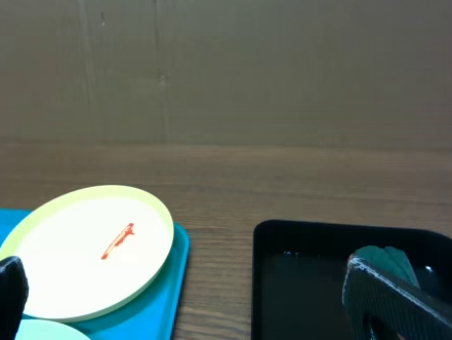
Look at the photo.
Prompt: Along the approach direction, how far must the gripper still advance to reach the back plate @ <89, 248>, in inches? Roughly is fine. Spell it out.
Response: nine inches

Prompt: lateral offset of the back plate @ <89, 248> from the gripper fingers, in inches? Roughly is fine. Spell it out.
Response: left by four inches

